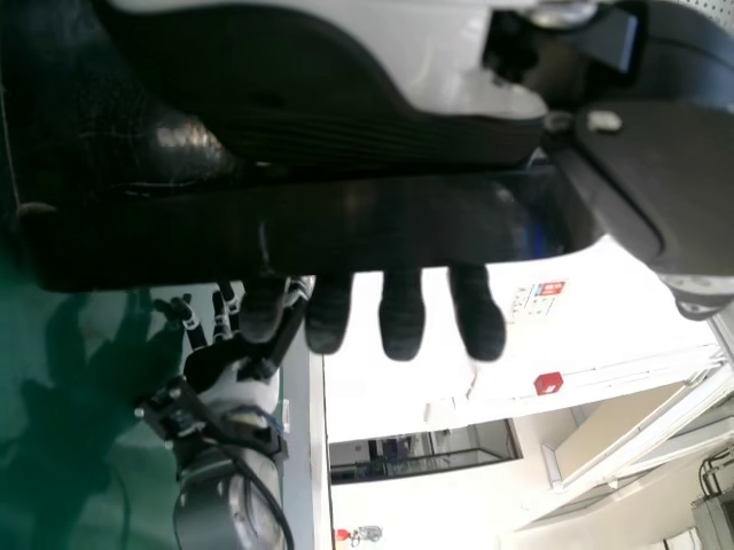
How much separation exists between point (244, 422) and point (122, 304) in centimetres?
11.2

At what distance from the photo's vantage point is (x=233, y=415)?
23.5cm

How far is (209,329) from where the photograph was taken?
373 millimetres

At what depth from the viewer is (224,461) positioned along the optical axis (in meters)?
0.201

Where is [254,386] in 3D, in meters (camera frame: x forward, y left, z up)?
(0.266, 0.074, -0.076)

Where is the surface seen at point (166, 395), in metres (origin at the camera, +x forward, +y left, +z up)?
(0.204, 0.103, -0.066)

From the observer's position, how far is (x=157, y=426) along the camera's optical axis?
0.679 feet

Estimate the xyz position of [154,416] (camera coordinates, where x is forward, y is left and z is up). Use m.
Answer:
(0.204, 0.112, -0.078)

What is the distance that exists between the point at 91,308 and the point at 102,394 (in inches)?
2.02

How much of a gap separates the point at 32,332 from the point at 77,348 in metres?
0.039

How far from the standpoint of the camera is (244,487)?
191 mm

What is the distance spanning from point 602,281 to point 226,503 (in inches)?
36.87

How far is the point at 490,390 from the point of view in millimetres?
1113

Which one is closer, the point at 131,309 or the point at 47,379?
the point at 47,379

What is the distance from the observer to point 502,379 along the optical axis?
1099 millimetres

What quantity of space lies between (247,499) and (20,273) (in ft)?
0.479

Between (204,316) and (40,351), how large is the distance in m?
0.204

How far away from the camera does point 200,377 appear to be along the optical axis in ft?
0.950

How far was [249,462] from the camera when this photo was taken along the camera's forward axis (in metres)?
0.205
